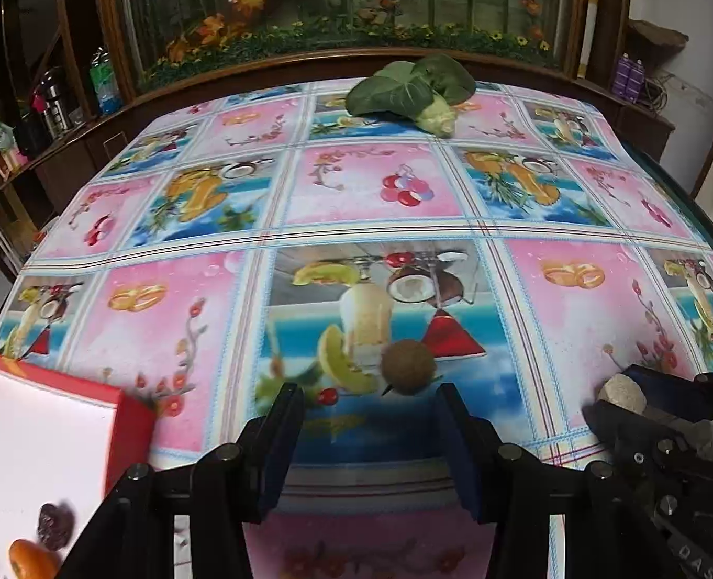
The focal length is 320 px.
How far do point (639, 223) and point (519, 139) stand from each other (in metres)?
0.168

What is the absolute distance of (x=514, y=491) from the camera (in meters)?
0.057

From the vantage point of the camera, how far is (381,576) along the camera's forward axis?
0.274 feet

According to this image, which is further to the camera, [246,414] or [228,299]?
[228,299]

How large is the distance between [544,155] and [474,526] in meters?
0.348

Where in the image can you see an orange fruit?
(33,566)

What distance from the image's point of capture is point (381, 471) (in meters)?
0.113

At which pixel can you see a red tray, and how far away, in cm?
[135, 418], 11.0 cm

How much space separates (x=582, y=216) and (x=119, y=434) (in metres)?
0.331

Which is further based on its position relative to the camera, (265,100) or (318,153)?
(265,100)

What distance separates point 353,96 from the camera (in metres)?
0.313

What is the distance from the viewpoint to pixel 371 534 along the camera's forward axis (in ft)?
0.313

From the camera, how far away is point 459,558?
85 mm

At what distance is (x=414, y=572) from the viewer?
83 mm

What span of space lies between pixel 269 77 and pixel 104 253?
1017 millimetres

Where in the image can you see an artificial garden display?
(352, 10)

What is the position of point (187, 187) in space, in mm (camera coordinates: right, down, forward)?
(-161, -98, 267)

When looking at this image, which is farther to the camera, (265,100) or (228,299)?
(265,100)

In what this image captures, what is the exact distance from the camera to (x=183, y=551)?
0.284 feet

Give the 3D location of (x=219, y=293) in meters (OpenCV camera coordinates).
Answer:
(-0.080, 0.002, 0.177)

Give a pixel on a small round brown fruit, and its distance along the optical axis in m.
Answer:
(408, 367), 0.142 m
